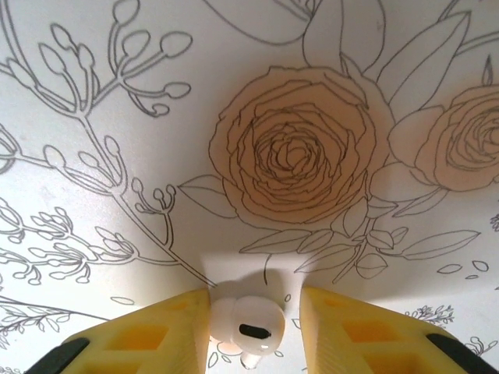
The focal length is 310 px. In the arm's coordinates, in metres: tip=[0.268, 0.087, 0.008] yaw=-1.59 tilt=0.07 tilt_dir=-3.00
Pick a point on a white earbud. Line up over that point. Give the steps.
White earbud: at (242, 315)
Spot straight below the gripper: (255, 302)
Error right in the picture ≈ -0.004 m
Error up in the picture ≈ 0.001 m
Picture right, in the arm's axes = (cos(yaw), sin(yaw)) = (cos(-1.59), sin(-1.59)) = (-0.019, -1.000)
Picture up, in the arm's axes = (-sin(yaw), cos(yaw)) = (1.000, -0.019)
Move = error right × picture right + error up × picture up = -0.004 × (-0.019, -1.000) + 0.001 × (1.000, -0.019) = (0.001, 0.004) m
Target = tip + move = (0.268, 0.087) + (0.001, 0.004) = (0.269, 0.091) m
Distance to move = √(0.001² + 0.004²) = 0.004 m
Lined up already (within 0.02 m)? 0.004 < 0.02, so yes
